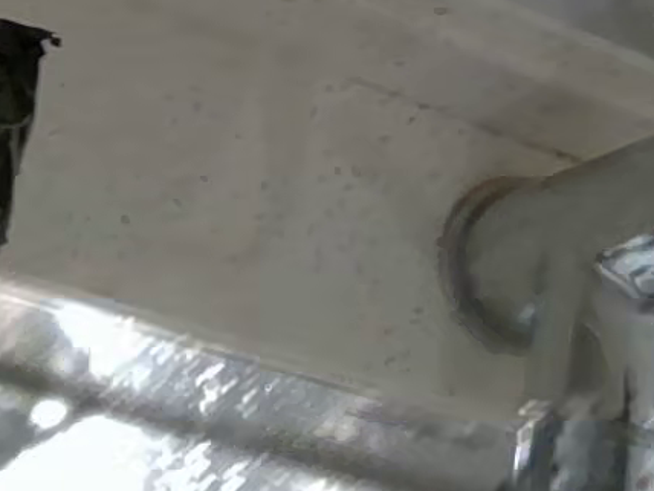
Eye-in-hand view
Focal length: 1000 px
quick q: the surface at 304,83 under 12 cm from the cam? No.
Along the viewing direction, how far away is the surface at 162,308, in centimeters? Roughly is fine. 27
I'd like the distance from the camera to the surface at 216,438. (in centimeters) Roughly is fine. 27
Give me the range from the camera to the surface at 283,43. (in centimeters) Roughly is fine. 29
What's the range from the camera to the surface at 112,262, in centimeters? Roughly is fine. 27
Give the depth of the surface at 323,169 relative to the camera. (in centimeters) Roughly is fine. 29
